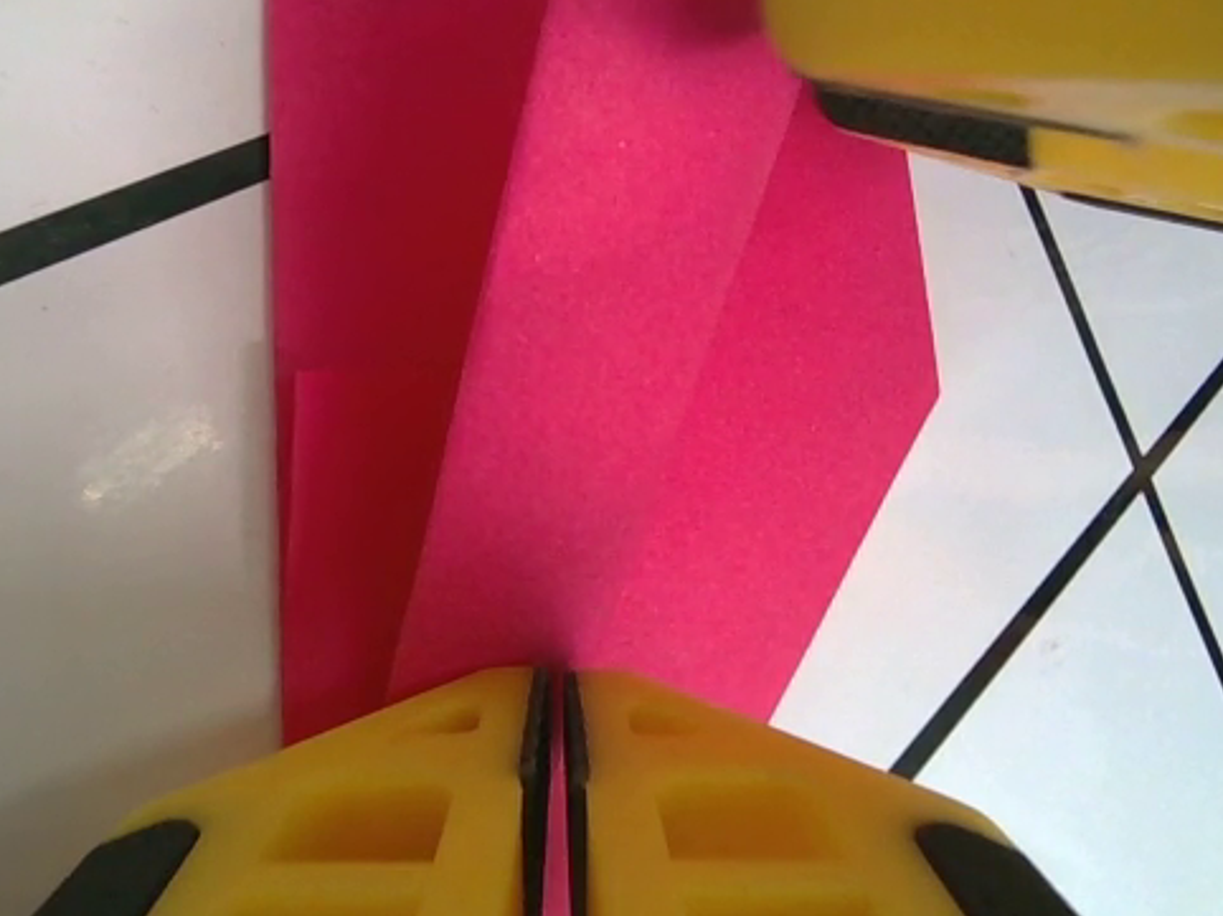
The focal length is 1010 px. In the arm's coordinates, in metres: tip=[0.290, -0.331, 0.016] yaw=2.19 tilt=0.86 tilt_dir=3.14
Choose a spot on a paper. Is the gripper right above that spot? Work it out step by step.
Paper: at (600, 293)
Spot straight below the gripper: (515, 704)
Gap right in the picture ≈ -0.009 m (as if seen from straight overhead; perspective puts the point's pixel right of the landing spot)
Gap up in the picture ≈ 0.035 m
Picture right, in the arm's axes = (cos(yaw), sin(yaw)) = (cos(2.19), sin(2.19)) = (-0.580, 0.814)
Picture up, in the arm's axes = (-sin(yaw), cos(yaw)) = (-0.814, -0.580)
Move = gap right * picture right + gap up * picture up = -0.009 * (-0.580, 0.814) + 0.035 * (-0.814, -0.580) = (-0.023, -0.028) m
Target = tip + move = (0.290, -0.331) + (-0.023, -0.028) = (0.267, -0.359) m
Distance to move = sqrt((-0.023)^2 + (-0.028)^2) = 0.036 m
Lined up (within 0.02 m)? 0.036 >= 0.02, so no
